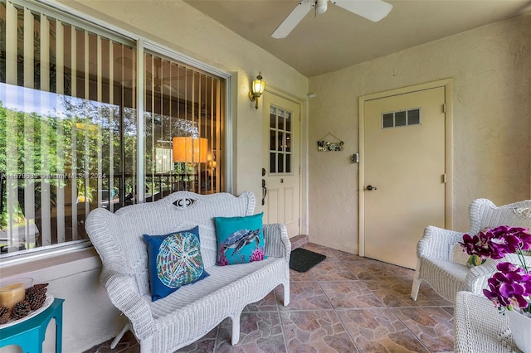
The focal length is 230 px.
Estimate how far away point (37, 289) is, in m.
1.166
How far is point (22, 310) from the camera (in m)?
1.044
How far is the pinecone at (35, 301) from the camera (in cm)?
111.3
